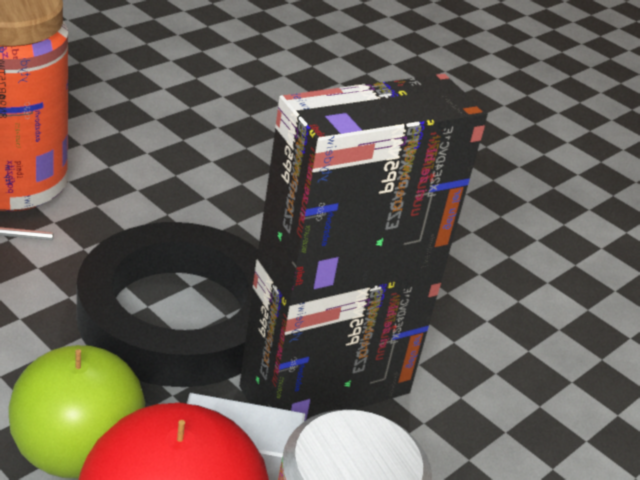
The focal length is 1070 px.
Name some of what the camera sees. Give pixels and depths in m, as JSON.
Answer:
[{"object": "box", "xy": [355, 240], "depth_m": 0.492}]

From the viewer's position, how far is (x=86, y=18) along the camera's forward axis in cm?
88.3

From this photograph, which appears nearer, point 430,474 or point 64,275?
point 430,474

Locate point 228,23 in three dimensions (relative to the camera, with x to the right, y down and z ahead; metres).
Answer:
(-0.078, -0.184, 0.912)

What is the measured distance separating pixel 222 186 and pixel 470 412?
239mm

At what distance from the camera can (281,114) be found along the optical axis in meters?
0.469

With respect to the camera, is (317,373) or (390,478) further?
(317,373)

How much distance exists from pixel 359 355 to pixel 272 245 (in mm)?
83

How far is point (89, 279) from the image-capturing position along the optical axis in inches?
23.29

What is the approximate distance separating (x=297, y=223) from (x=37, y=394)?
0.140 m

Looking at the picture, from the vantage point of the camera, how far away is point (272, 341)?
1.719ft

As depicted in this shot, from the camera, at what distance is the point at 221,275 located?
0.636 m

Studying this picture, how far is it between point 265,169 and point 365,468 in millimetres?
401

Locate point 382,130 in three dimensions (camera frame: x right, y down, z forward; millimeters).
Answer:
(27, -47, 457)

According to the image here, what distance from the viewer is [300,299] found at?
49.9 cm

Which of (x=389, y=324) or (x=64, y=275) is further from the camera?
(x=64, y=275)

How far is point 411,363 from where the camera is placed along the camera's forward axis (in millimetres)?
573

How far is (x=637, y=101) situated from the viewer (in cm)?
90.8
